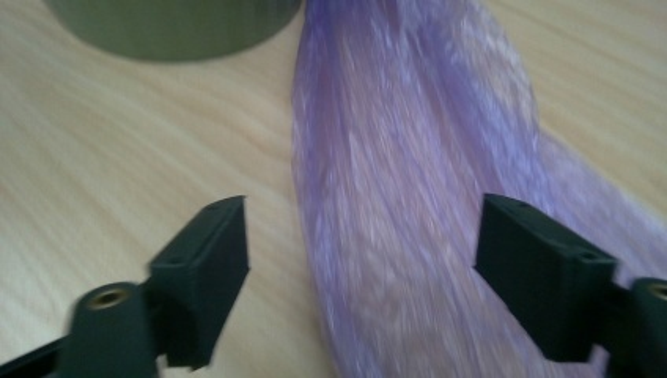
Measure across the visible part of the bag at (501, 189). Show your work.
Real size ~ 17.5 cm
Edge pixels: (296, 189), (619, 189)
Apparent size = 619 - 296 = 323 px
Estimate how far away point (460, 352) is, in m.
0.116
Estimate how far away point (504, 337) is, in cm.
12.1
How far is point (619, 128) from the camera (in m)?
0.211
